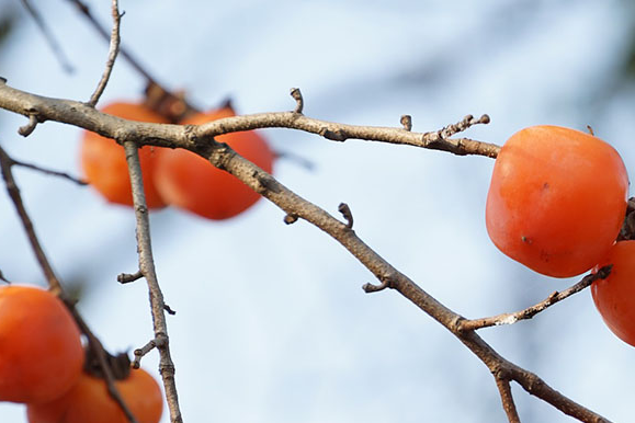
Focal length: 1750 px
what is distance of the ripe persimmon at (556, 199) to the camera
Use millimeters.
746

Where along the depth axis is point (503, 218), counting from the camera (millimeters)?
767

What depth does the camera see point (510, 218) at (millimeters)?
764

